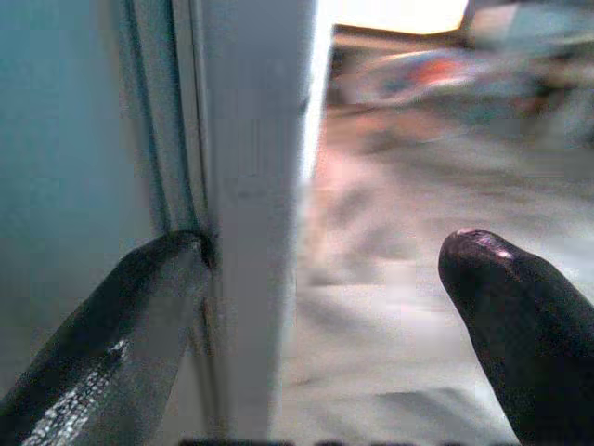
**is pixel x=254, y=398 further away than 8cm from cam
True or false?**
True

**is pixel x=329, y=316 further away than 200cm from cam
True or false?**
False

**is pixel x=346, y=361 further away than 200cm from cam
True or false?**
False

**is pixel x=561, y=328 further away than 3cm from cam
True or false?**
True

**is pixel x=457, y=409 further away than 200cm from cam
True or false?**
False

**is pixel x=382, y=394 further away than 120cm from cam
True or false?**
False

